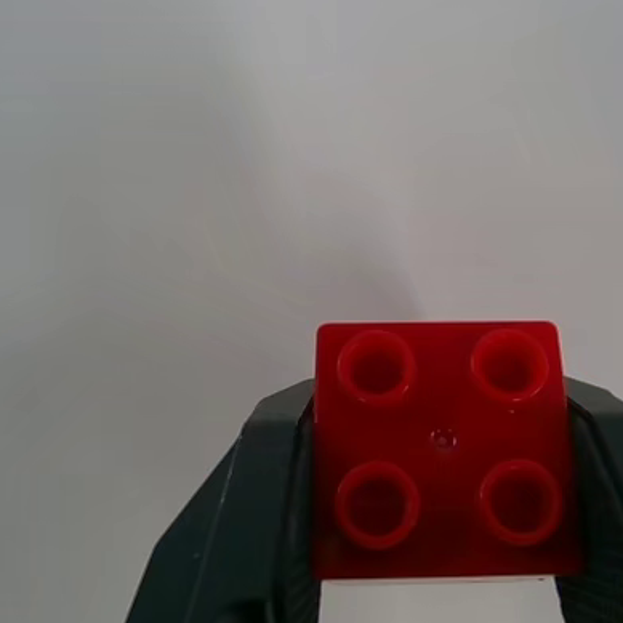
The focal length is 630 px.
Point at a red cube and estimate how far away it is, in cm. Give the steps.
Location: (442, 441)
Endpoints: (316, 451), (571, 448)
Apparent size = sqrt((571 - 316)**2 + (451 - 448)**2) = 255 px
Physical size ~ 3.1 cm
Depth = focal length * physical size / apparent size = 630 * 3.1 / 255 = 7.7 cm
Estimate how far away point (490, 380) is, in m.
0.080
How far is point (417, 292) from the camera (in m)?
0.151
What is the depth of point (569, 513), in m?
0.075
